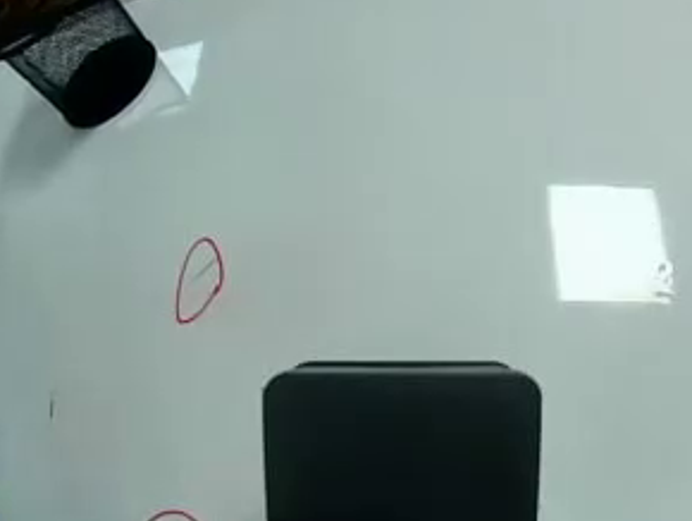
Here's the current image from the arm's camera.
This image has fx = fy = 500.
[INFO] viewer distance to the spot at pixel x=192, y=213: 27.7 cm
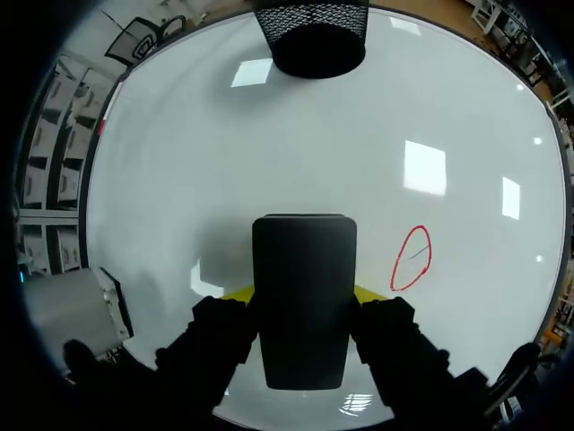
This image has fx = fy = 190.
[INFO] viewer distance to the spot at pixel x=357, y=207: 11.5 cm
